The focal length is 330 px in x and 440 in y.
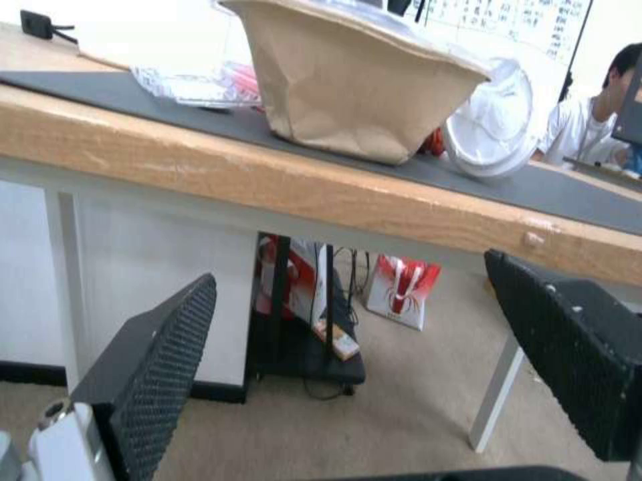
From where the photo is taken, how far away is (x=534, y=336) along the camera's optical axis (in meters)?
0.089

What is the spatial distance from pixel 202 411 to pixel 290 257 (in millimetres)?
441

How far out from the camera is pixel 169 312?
0.089m

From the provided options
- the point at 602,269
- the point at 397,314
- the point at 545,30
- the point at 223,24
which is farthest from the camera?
the point at 545,30

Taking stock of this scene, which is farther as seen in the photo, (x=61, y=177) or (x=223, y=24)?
(x=223, y=24)

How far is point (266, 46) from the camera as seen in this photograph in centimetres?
18.6

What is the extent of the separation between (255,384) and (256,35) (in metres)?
0.999

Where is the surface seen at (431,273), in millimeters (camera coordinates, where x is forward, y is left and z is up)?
(1480, -497, -88)

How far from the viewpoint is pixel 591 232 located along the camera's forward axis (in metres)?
0.208

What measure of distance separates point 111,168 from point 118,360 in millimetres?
114

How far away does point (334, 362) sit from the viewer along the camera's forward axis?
112.4 cm

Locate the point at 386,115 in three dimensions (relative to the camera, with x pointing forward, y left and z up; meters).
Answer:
(0.203, -0.041, 0.063)

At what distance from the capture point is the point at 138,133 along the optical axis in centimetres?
16.0

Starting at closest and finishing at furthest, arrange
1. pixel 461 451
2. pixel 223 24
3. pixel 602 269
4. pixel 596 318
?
pixel 596 318, pixel 602 269, pixel 223 24, pixel 461 451

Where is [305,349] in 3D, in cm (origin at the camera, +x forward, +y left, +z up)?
(114.3, 5.8, -26.8)

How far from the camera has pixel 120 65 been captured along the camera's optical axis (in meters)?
0.380

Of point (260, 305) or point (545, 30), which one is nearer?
point (260, 305)

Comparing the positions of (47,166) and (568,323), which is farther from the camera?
(47,166)

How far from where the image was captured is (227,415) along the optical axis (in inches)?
37.36

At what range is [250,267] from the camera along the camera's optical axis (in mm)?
871

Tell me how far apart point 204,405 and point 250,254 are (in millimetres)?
385

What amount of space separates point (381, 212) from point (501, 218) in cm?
7.4

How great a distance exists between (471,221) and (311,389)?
99.7cm
